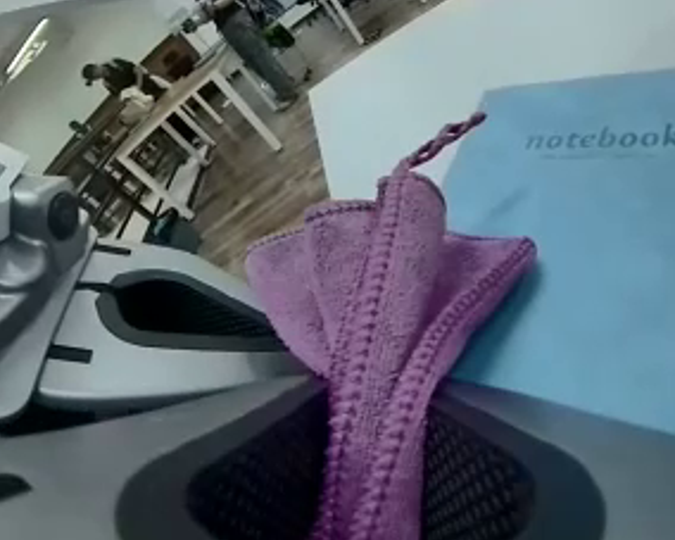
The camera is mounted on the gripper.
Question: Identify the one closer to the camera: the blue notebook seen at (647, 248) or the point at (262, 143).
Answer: The blue notebook seen at (647, 248).

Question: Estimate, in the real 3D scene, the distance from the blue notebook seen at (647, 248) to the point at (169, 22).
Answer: 623.1 cm.

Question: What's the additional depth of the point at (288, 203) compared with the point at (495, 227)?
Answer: 184.1 cm.

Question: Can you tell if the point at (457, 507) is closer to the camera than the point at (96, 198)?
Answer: Yes.

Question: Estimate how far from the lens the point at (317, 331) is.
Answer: 12.0 cm.

